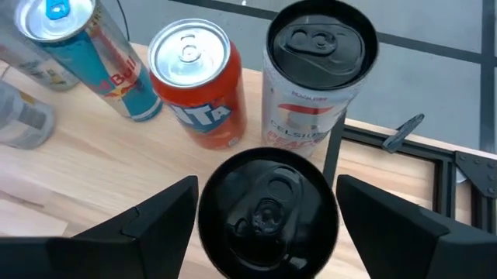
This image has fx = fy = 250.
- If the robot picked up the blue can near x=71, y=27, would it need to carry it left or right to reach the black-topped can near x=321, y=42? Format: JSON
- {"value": "right"}
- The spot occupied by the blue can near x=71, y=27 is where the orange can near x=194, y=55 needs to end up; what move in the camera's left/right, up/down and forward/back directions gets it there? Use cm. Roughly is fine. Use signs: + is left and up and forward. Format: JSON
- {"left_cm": 8, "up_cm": 2, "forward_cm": 0}
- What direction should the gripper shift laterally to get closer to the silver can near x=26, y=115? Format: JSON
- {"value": "left"}
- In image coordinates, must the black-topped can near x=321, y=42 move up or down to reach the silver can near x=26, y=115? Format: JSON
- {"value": "down"}
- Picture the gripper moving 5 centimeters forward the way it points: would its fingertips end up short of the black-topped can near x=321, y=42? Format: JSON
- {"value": false}
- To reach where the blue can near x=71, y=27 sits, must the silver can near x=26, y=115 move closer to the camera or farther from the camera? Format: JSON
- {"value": "closer"}
